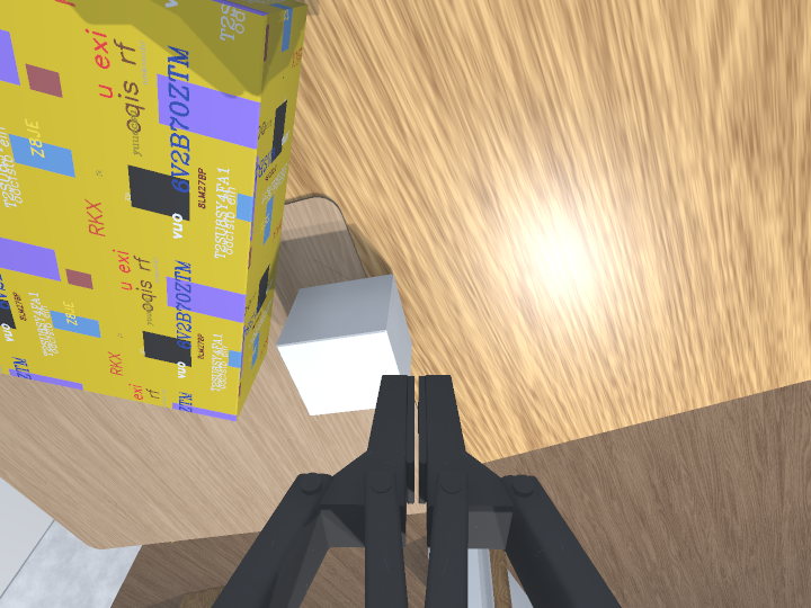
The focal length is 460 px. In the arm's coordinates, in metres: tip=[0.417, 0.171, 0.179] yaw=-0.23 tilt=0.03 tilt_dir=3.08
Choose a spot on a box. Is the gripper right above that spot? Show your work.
Box: pixel (345, 342)
Going straight down, the gripper lands at: (424, 191)
Offset right in the picture: about -0.041 m
Offset up in the picture: about -0.062 m
Picture right, in the arm's axes = (cos(yaw), sin(yaw)) = (cos(-0.23), sin(-0.23)) = (0.974, -0.228)
Picture up, in the arm's axes = (-sin(yaw), cos(yaw)) = (0.228, 0.974)
Move = offset right * picture right + offset up * picture up = -0.041 * (0.974, -0.228) + (-0.062) * (0.228, 0.974) = (-0.054, -0.051) m
Target = tip + move = (0.417, 0.171) + (-0.054, -0.051) = (0.363, 0.120) m
Length of the move = sqrt((-0.054)^2 + (-0.051)^2) = 0.074 m
Lined up (within 0.02 m)? 0.074 >= 0.02, so no
